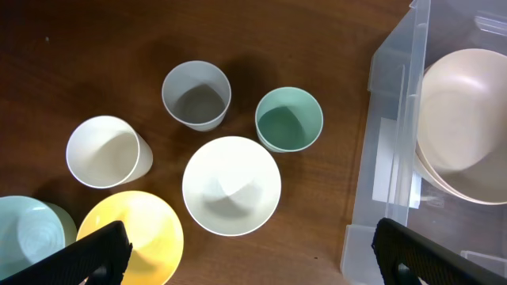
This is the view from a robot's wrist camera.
If x-coordinates increased from the right edge toward the left edge, would the white cup near <104, 150> have a lower x-coordinate than the grey cup near <196, 95>?
1. yes 2. no
Answer: 2
Cutting a strip off one side of this photo to lose the white cup near <104, 150> but keep the green cup near <289, 119>, which side should I cut, right or left?
1. left 2. right
Answer: 1
Suppose two grippers wait at opposite side edges of the image. Which one, left or right, has the shorter reach to the beige bowl near <463, 127>?
1. left 2. right
Answer: 2
